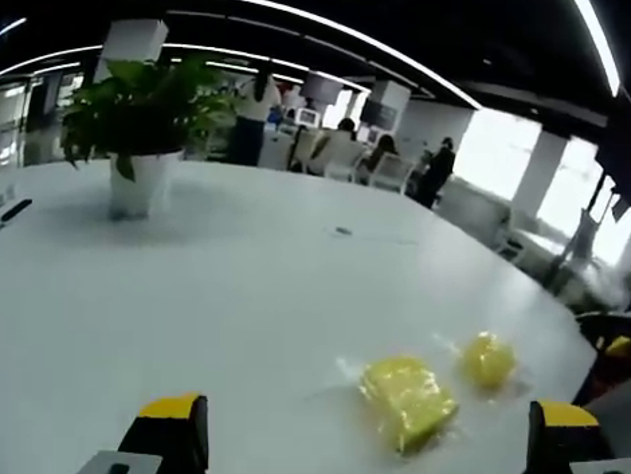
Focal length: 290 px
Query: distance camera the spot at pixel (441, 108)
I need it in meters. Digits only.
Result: 5.60
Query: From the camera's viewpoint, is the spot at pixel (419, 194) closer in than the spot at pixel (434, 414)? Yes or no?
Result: no
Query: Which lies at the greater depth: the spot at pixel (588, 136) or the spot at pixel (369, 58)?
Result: spot at pixel (369, 58)
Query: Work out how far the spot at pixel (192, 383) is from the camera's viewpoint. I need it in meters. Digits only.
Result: 0.23
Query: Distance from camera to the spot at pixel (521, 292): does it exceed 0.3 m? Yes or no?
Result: yes
